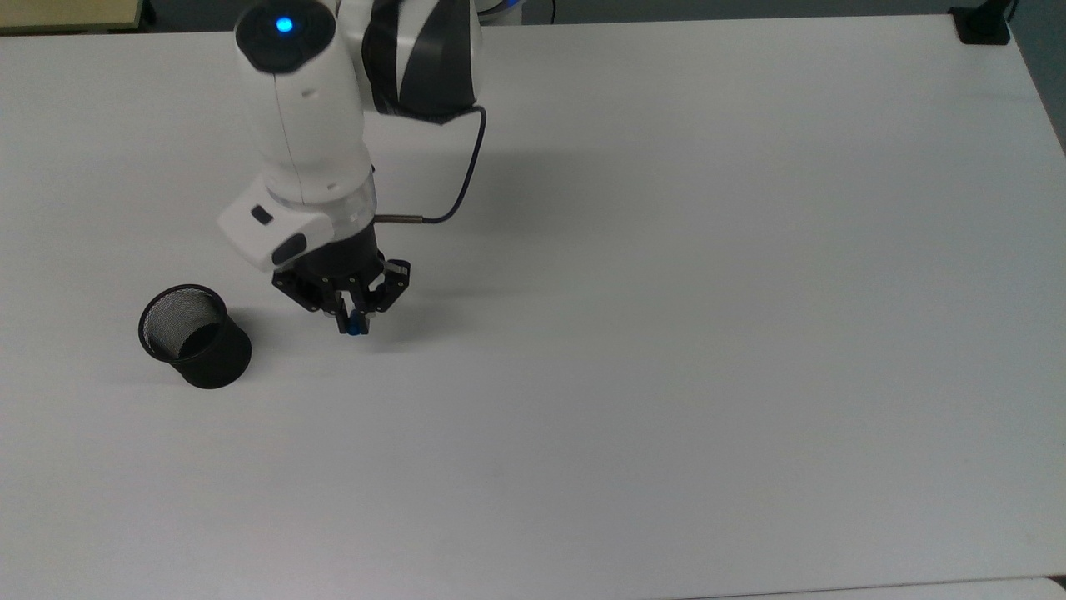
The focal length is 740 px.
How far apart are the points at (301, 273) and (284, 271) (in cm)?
2.0
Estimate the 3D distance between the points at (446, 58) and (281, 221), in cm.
18.5
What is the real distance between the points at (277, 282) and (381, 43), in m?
0.260
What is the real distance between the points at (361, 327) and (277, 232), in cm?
21.0
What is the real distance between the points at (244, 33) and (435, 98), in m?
0.151
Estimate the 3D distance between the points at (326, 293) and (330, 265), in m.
0.071
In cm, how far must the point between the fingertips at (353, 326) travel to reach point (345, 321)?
1.3
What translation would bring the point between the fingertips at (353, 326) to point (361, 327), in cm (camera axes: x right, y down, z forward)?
1.3, 0.1, -1.6
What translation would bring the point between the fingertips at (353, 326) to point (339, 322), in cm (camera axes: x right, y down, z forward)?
-0.9, -0.4, -2.4
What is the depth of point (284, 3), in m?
0.527
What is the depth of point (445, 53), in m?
0.585
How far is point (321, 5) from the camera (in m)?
0.531
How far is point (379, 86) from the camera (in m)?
0.601
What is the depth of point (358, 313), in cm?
76.3
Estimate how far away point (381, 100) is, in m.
0.613
